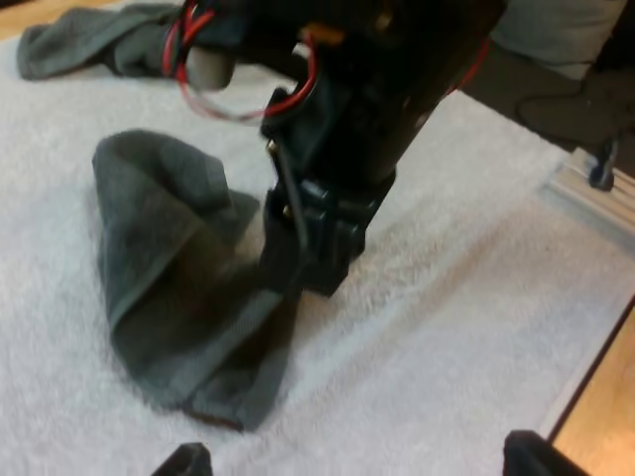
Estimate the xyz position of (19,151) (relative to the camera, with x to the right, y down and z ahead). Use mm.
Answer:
(-249, -79, 489)

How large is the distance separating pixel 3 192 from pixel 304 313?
0.245m

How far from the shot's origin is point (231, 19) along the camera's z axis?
0.233 metres

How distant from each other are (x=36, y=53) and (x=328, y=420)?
16.57 inches

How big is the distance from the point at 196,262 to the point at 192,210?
0.039m

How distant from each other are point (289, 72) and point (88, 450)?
249 millimetres

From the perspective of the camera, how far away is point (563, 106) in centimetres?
110.9

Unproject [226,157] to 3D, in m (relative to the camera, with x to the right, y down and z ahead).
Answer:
(-0.091, -0.081, 0.530)

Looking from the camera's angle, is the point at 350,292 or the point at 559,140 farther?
the point at 559,140

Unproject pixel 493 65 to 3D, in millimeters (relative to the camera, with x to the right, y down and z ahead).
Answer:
(309, -347, 1150)

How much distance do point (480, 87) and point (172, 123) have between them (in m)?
0.713

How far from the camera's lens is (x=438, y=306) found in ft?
1.542

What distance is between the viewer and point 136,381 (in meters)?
0.386

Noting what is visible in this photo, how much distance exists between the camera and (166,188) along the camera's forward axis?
443mm

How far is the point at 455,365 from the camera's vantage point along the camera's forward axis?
44.0 cm

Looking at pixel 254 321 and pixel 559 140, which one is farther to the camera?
pixel 559 140

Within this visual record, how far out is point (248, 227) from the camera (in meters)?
0.484

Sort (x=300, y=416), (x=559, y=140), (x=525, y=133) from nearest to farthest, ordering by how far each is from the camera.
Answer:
(x=300, y=416) < (x=525, y=133) < (x=559, y=140)

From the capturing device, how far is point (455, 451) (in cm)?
39.8

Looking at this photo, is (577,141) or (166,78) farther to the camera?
(577,141)

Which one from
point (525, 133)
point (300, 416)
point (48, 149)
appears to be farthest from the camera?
point (525, 133)

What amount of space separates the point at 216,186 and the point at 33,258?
137 millimetres

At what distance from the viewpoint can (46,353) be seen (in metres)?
0.386
